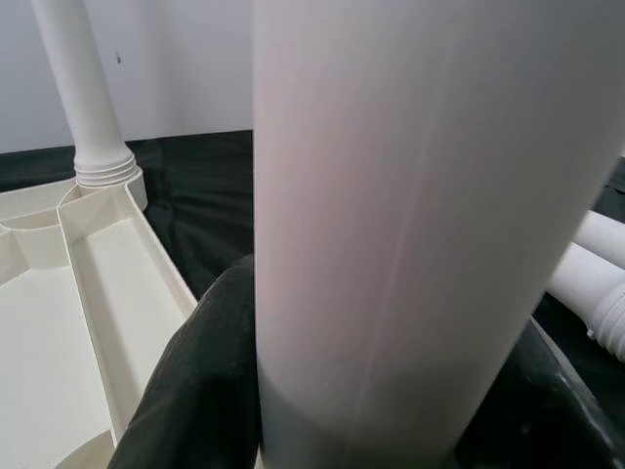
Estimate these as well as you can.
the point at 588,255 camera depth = 22.4 centimetres
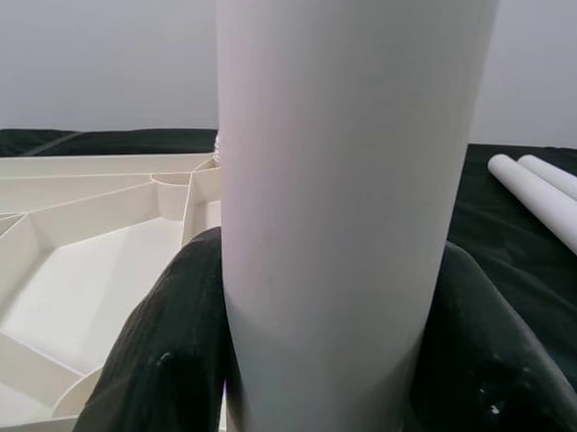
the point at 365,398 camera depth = 6.3 centimetres
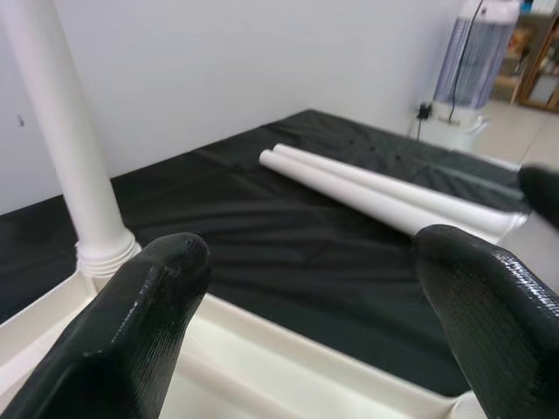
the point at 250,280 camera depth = 34.5 centimetres
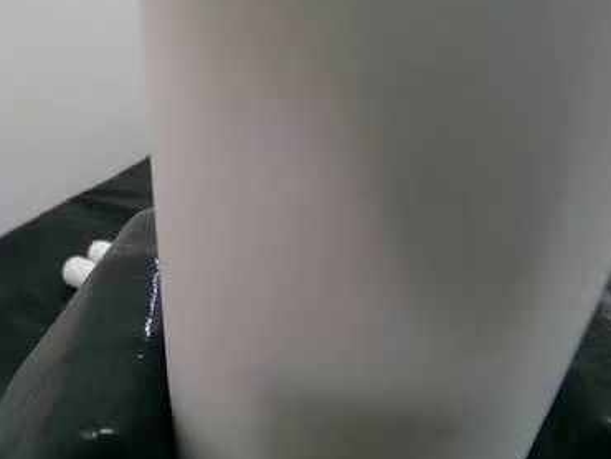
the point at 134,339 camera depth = 6.2 centimetres
